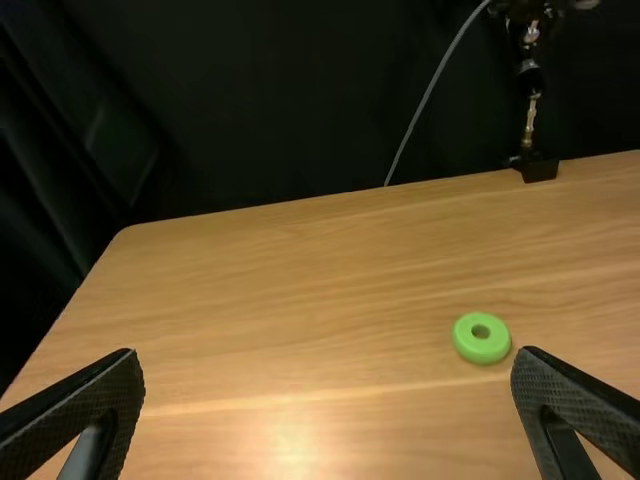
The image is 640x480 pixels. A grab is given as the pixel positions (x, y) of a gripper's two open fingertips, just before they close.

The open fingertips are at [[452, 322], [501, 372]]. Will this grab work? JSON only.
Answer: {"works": true}

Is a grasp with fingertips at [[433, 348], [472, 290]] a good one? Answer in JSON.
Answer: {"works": false, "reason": "slips"}

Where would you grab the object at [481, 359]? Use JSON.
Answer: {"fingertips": [[441, 335], [522, 350]]}

